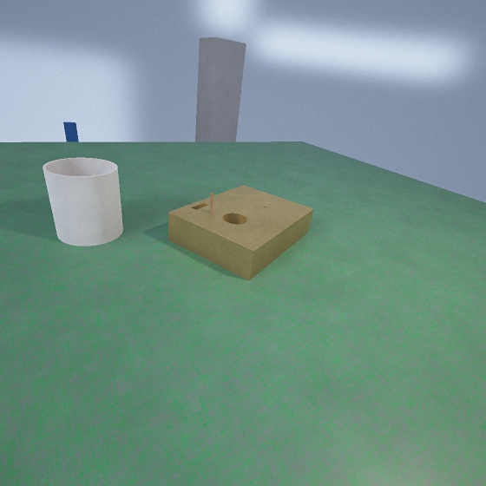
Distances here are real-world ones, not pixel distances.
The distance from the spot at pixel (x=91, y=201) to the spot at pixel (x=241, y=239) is 20.8 cm.
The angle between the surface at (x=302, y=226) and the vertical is 0°.
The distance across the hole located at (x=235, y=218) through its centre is 3.9 cm.
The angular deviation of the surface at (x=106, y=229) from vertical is 0°.
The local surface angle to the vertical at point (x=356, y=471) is 90°.
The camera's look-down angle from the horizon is 29°.
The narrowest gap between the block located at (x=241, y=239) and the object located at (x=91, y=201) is 7.4 cm.
